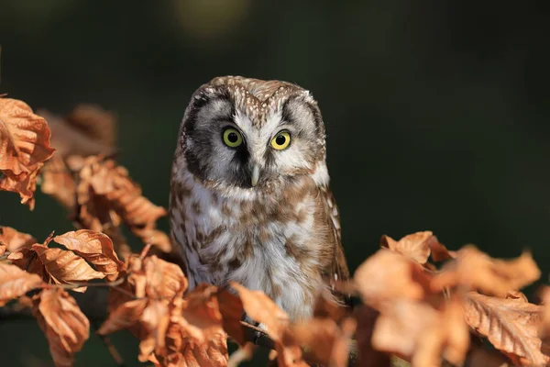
Give me the range from the camera to the brown leaf seen at (x=487, y=272). Give it in mm. Digits only.
770
